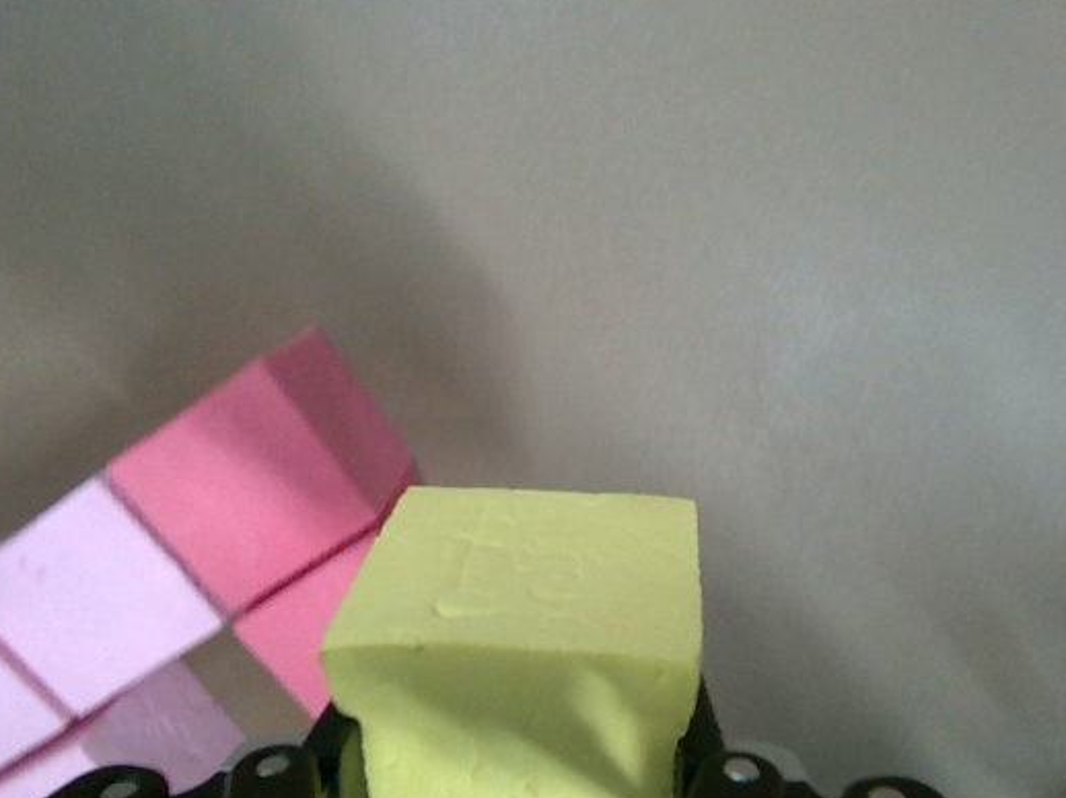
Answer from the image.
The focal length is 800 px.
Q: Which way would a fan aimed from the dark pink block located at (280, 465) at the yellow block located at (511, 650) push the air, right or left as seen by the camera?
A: Right
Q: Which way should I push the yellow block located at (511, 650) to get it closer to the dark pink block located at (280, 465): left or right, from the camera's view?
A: Left
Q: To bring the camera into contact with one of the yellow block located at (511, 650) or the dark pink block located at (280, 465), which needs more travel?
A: The dark pink block
